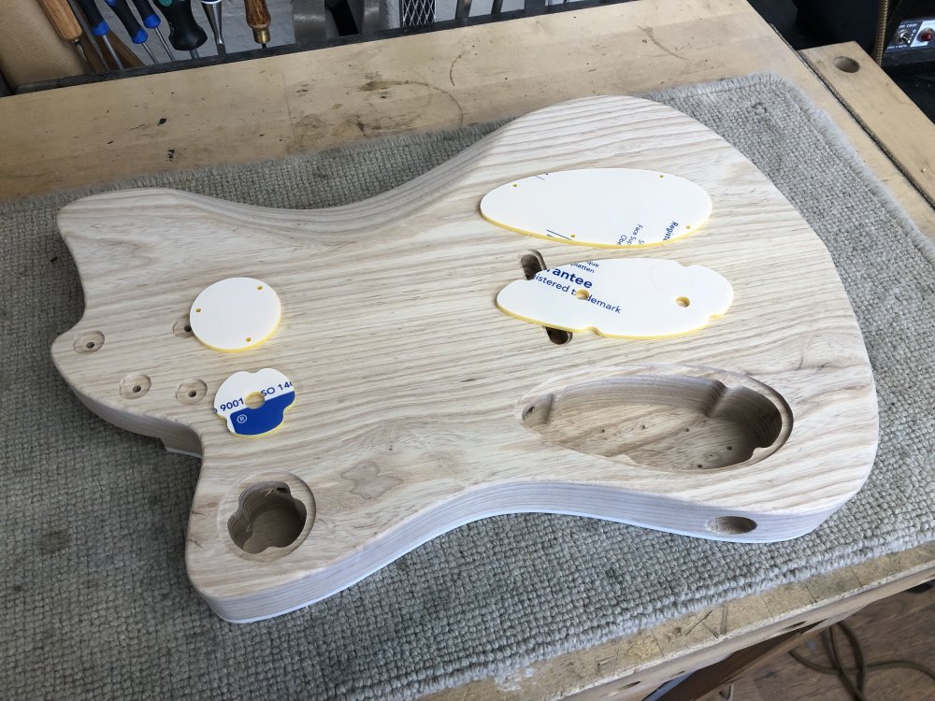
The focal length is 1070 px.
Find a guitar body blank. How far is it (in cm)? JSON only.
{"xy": [473, 366], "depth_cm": 55.5}
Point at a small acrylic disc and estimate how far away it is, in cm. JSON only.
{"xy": [235, 314], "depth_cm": 56.2}
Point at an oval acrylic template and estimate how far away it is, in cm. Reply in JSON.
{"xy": [600, 207], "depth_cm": 60.8}
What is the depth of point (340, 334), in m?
0.563
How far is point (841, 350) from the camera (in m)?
0.565
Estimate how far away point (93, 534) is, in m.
0.550
